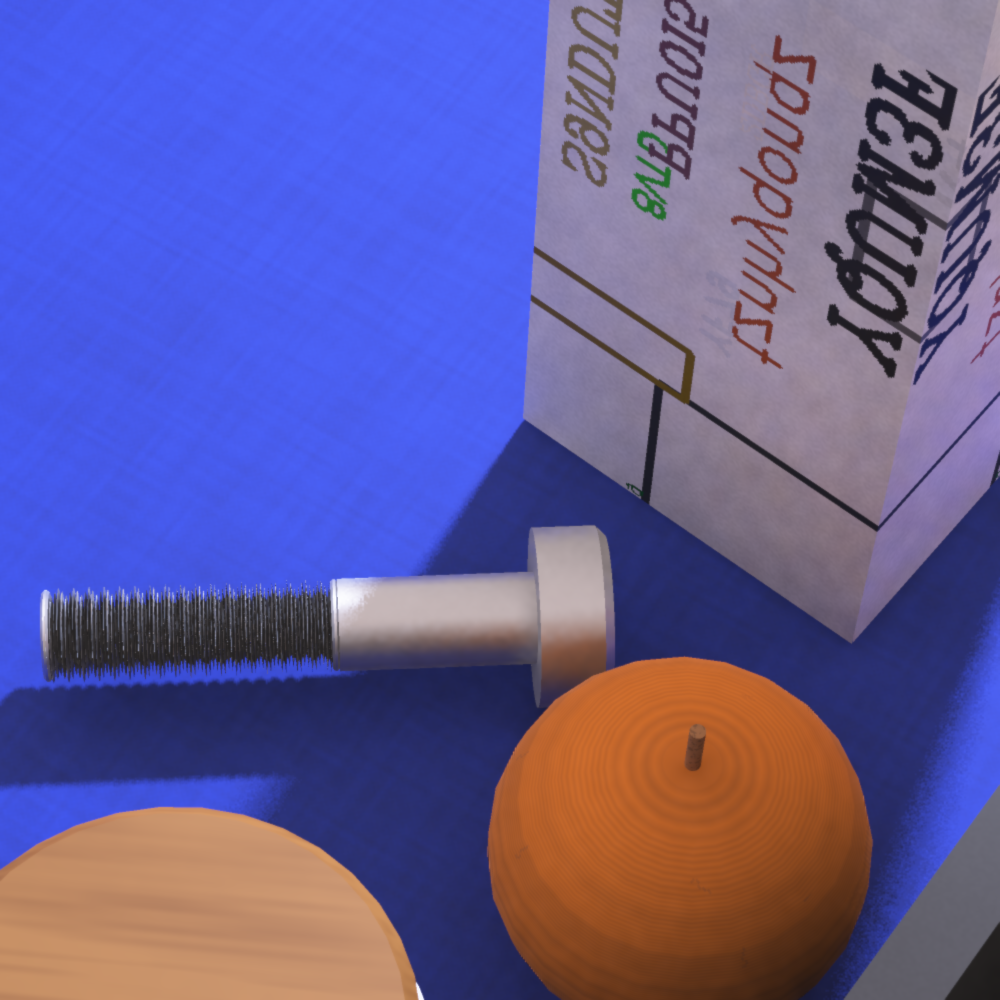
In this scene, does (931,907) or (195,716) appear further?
(195,716)

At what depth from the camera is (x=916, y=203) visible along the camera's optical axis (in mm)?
502

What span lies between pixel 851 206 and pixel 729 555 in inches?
4.33

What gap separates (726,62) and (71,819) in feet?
0.565

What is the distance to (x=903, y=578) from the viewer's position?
606 mm

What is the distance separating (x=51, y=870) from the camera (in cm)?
46.6

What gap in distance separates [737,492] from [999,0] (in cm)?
15.0

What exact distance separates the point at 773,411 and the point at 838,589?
4.1cm

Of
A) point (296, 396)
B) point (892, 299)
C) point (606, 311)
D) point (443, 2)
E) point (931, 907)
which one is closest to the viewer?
point (931, 907)

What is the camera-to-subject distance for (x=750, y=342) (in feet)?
1.829

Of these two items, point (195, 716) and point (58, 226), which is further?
point (58, 226)

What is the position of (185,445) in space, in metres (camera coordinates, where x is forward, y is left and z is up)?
(0.621, 0.056, 0.010)

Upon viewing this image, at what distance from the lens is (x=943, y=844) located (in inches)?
22.92

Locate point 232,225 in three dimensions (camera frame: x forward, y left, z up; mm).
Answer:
(647, 50, 51)

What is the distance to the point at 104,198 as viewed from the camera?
25.59 inches

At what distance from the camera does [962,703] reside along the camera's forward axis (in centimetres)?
59.7

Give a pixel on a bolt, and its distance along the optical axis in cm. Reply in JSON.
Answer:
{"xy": [364, 622], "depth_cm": 57.6}

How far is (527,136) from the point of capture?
26.02 inches
